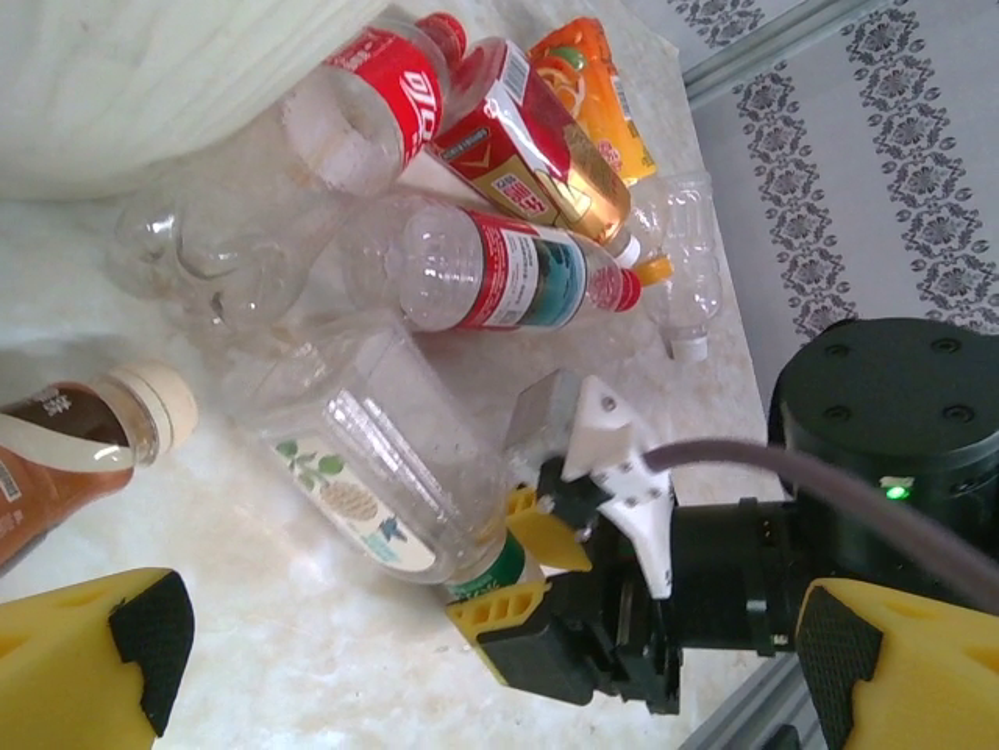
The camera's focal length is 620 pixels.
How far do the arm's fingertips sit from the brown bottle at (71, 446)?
It's 139 mm.

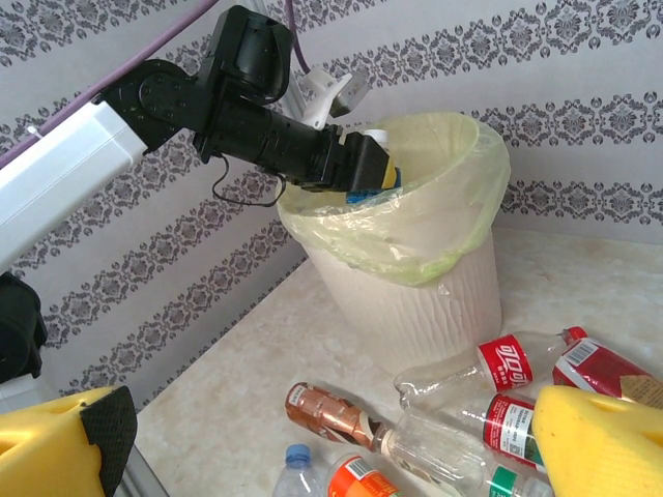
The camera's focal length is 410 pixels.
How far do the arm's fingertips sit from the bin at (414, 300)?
It's 395 mm.

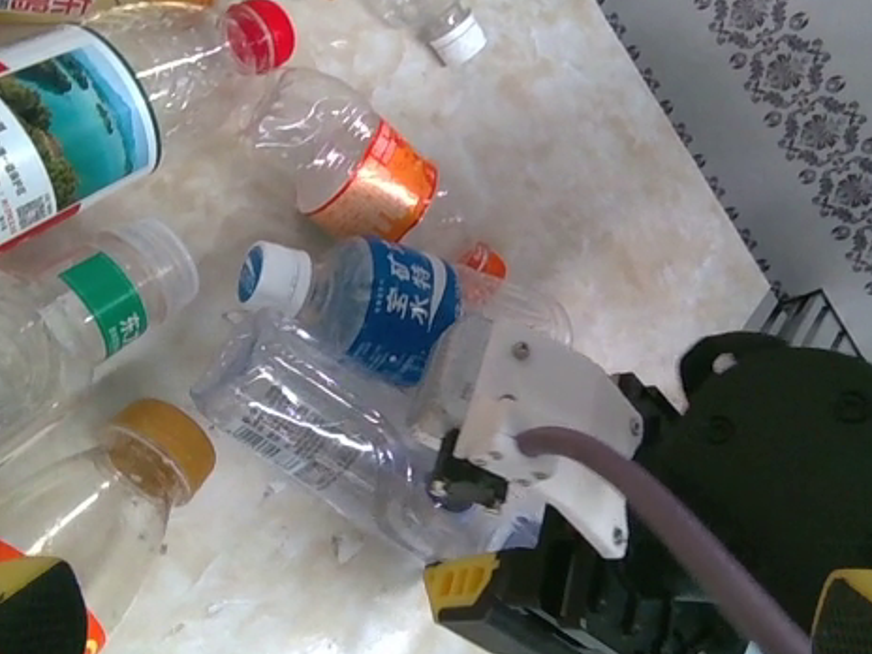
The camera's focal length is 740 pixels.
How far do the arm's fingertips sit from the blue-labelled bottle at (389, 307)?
It's 222 mm.

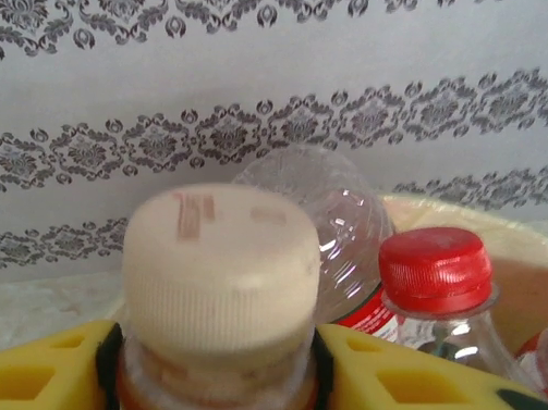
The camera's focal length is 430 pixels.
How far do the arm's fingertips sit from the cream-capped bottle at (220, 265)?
It's 35 mm.

